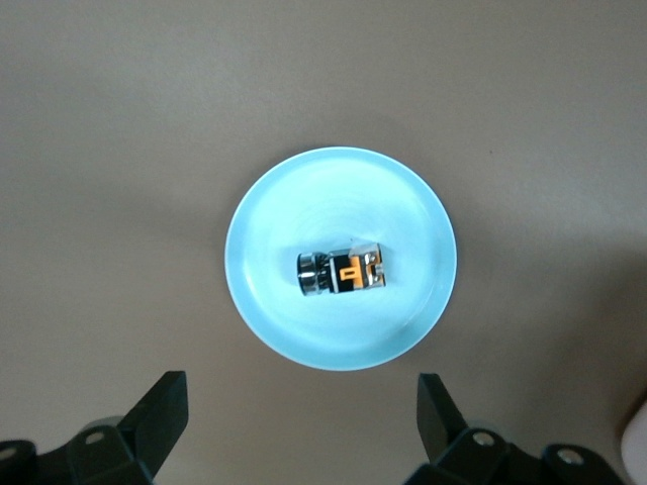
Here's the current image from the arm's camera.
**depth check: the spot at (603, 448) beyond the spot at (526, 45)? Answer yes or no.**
Yes.

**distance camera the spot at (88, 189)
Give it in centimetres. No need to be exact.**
33

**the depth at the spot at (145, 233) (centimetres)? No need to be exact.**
34

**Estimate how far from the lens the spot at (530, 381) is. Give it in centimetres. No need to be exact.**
35

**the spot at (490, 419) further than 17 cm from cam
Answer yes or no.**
Yes.

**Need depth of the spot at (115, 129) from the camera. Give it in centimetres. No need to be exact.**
32

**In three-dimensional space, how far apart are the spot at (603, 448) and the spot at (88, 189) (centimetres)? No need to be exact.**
52

